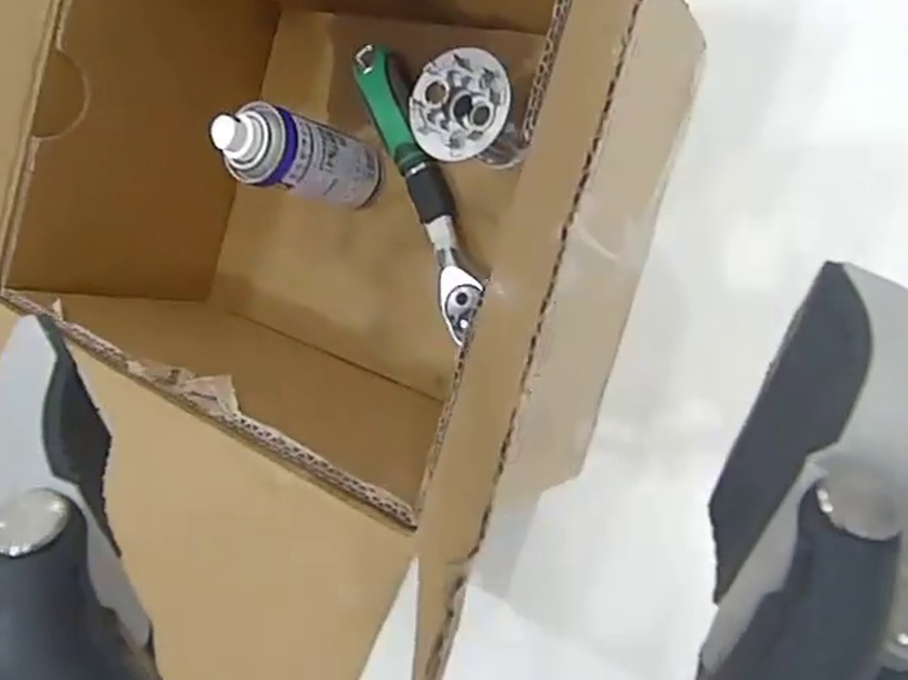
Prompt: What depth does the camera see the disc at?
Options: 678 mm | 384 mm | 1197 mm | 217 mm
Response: 384 mm

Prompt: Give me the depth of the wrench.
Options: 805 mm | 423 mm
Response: 423 mm

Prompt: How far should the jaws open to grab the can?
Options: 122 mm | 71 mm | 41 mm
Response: 41 mm

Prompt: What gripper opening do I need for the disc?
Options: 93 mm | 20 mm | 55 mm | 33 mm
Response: 55 mm

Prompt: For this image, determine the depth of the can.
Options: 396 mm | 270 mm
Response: 396 mm

